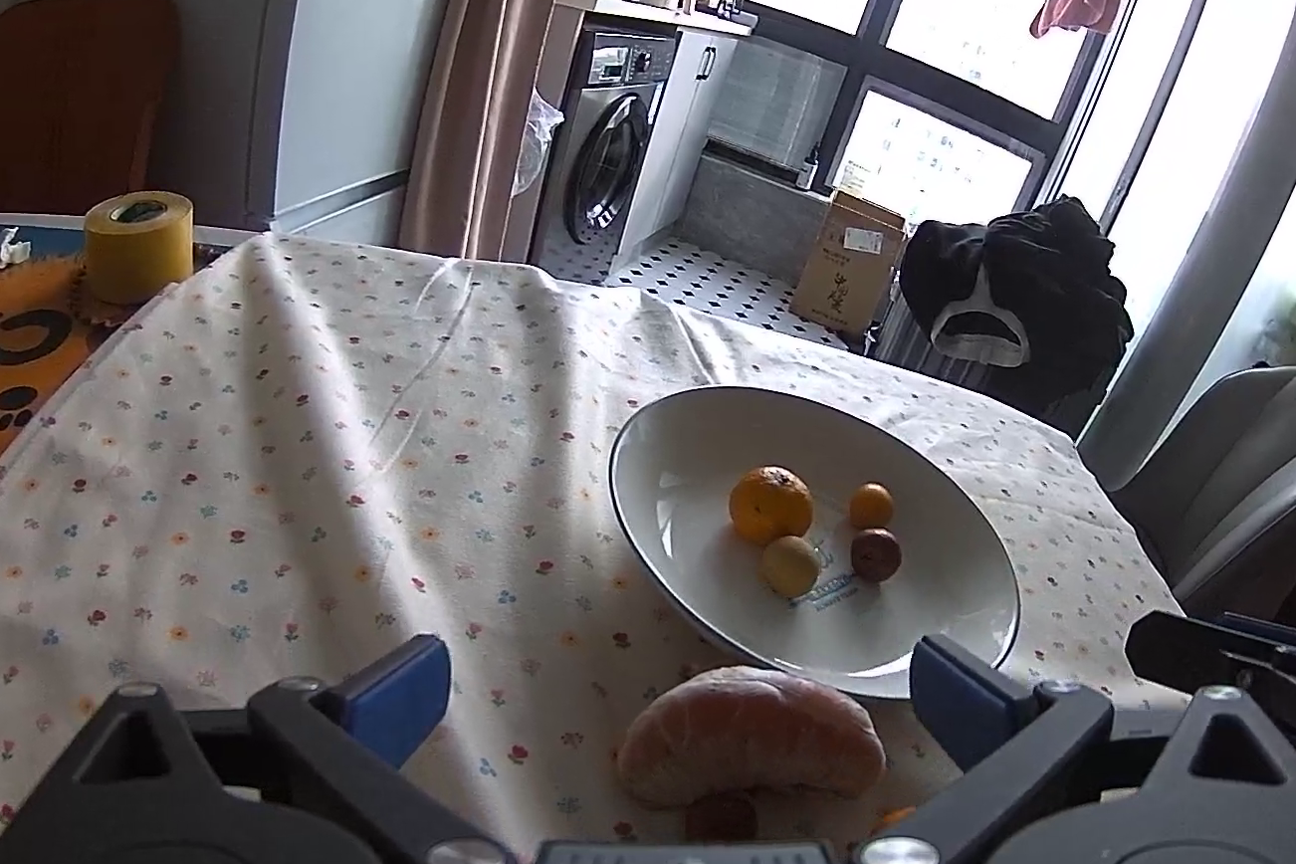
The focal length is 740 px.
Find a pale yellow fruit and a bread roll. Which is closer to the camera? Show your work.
Pale yellow fruit: pixel (789, 565), depth: about 33.3 cm
Bread roll: pixel (749, 747), depth: about 23.5 cm
Depths: 23.5 < 33.3
Closer to the camera: bread roll
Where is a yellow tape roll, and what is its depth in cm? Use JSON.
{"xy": [137, 248], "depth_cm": 35.9}
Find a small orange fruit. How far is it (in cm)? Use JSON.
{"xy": [870, 504], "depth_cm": 39.0}
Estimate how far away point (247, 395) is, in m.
0.341
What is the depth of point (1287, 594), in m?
1.029
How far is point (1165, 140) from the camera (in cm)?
149.2
